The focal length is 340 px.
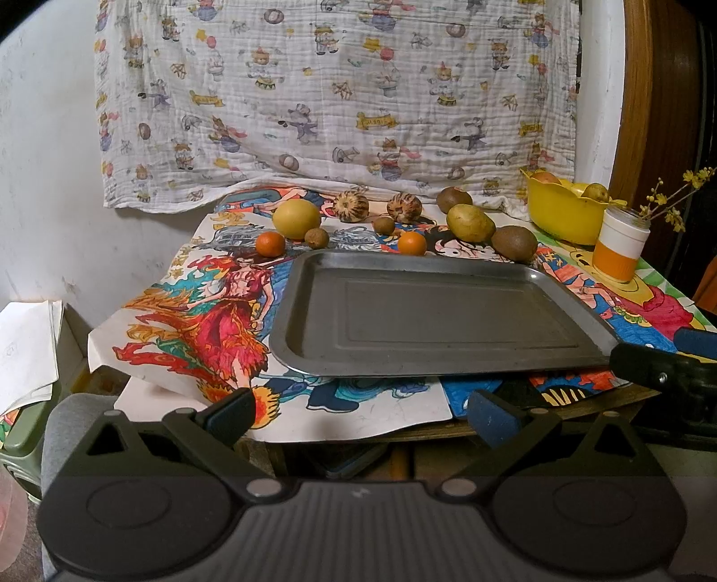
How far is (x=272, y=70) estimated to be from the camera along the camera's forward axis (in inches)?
17.24

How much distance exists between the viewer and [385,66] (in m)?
0.449

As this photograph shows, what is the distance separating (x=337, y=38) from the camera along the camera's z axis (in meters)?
0.411

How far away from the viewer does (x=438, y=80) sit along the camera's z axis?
1.532ft

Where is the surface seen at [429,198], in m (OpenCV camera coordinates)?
(0.127, -0.212, 0.592)

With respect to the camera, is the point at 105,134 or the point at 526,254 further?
the point at 105,134

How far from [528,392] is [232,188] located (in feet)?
1.832

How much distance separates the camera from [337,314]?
28.2 cm

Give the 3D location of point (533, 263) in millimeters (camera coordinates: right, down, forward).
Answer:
(239, -65, 415)

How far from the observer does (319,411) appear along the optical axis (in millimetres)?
206

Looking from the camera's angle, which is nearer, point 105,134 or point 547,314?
point 547,314

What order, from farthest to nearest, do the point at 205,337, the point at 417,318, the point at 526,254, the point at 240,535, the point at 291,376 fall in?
the point at 526,254 > the point at 417,318 > the point at 205,337 > the point at 291,376 > the point at 240,535

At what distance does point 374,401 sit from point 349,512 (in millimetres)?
162

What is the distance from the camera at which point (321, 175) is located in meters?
0.552

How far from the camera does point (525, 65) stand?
0.440m

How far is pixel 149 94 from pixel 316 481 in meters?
0.702

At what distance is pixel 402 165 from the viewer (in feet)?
1.801

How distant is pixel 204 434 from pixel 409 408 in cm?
14.9

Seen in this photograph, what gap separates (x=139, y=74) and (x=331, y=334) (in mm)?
640

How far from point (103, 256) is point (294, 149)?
55.0cm

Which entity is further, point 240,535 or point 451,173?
point 451,173

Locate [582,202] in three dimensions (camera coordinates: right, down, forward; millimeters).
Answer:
(357, -175, 429)

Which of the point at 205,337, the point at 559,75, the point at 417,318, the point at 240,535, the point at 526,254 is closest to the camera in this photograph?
the point at 240,535
